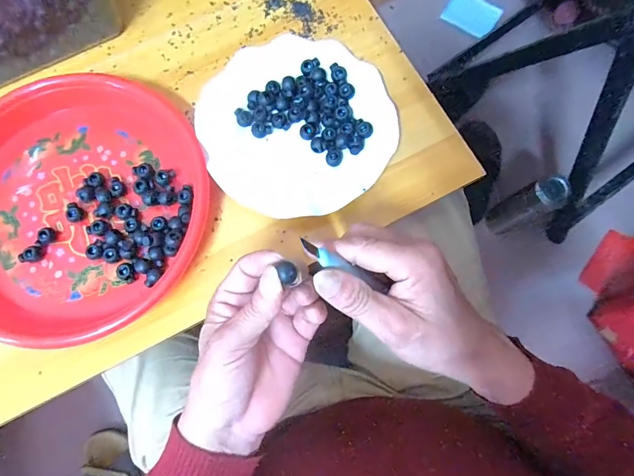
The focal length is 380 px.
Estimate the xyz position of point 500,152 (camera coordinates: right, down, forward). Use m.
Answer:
(0.433, -0.202, 0.932)

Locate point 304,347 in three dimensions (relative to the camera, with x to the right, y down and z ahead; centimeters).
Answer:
(-1.0, 8.3, 29.0)

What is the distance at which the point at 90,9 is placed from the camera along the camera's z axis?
35.3 cm

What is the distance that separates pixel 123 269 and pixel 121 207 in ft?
0.191

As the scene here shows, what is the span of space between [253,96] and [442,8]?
34.28 inches

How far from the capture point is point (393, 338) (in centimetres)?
24.1

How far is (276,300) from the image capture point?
24.2 cm

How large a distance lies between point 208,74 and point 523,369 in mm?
389

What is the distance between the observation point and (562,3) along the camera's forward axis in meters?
0.829

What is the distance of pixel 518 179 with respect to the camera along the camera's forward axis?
0.922 m

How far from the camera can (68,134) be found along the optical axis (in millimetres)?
366

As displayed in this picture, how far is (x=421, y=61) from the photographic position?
1072mm

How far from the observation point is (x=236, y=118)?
1.213 feet

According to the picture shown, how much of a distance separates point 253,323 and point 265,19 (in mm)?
341

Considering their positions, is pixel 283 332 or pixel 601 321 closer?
pixel 283 332

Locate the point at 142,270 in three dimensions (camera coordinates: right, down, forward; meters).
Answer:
(-0.157, 0.029, 0.330)

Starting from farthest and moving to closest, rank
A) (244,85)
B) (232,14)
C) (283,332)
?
(232,14) > (244,85) > (283,332)

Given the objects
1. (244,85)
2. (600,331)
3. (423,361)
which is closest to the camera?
(423,361)

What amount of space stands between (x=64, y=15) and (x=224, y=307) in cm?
32.4

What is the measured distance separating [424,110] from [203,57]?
0.240m

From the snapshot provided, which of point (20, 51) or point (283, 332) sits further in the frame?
point (20, 51)

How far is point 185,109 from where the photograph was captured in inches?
15.07

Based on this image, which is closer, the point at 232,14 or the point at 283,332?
the point at 283,332
